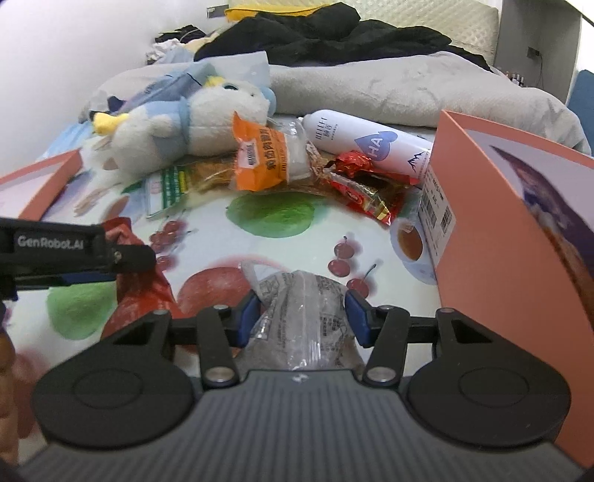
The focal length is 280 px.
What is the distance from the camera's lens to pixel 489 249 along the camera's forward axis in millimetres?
135

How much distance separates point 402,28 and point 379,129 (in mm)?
554

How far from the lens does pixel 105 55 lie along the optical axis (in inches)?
37.35

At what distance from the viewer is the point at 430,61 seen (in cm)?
54.6

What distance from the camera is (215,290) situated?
0.692 ft

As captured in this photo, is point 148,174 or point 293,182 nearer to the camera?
point 293,182

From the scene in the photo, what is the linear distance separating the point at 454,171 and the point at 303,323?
0.17 meters

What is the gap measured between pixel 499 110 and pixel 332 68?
34.2 centimetres

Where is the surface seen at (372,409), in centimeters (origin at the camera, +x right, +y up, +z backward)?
(1.4, -3.6, -4.5)

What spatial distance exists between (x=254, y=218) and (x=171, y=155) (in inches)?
6.20

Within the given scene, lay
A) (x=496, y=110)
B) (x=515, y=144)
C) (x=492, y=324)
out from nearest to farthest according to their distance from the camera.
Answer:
(x=492, y=324), (x=515, y=144), (x=496, y=110)

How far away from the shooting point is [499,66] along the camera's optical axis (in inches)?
50.45

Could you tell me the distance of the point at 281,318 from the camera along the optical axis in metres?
0.12

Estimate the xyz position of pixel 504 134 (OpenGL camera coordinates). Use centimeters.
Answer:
(20.8, 9.8, -21.3)

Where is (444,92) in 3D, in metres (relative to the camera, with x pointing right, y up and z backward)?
(0.268, 0.259, -0.419)

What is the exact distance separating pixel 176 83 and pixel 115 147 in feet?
0.40

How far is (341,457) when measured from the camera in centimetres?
3.4

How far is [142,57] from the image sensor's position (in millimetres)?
1268

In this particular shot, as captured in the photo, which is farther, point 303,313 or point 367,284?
point 367,284

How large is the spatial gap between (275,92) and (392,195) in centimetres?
29.3

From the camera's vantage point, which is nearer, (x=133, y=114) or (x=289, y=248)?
(x=289, y=248)

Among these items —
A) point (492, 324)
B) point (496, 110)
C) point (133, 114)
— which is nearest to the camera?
point (492, 324)

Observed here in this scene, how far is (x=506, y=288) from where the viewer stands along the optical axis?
111 mm
